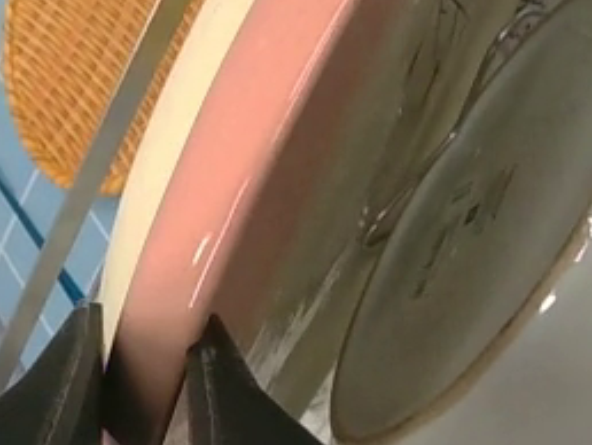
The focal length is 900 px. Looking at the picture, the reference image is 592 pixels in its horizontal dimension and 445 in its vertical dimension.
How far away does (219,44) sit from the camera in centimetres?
13.1

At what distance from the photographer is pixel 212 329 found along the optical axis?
12.9cm

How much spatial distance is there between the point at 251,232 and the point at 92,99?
377 mm

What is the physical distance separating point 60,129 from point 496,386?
380 mm

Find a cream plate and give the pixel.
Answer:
[368,92]

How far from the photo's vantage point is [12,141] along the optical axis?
55.4cm

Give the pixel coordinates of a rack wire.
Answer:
[175, 1]

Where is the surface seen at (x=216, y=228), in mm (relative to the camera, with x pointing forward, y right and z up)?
(123, -11, -1)

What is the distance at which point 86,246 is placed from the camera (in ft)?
1.654

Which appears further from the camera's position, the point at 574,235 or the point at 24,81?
the point at 24,81

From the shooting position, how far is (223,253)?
12.4 cm

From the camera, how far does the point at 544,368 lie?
0.154 meters

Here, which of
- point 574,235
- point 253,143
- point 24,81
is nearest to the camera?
point 253,143

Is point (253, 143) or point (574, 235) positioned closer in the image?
point (253, 143)

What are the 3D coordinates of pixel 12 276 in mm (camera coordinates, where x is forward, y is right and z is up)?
(560, -182, -35)

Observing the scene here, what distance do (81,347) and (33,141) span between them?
405mm

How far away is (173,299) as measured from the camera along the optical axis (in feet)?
0.416

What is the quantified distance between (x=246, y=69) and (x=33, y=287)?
0.828 ft

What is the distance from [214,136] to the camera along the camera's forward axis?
0.125m
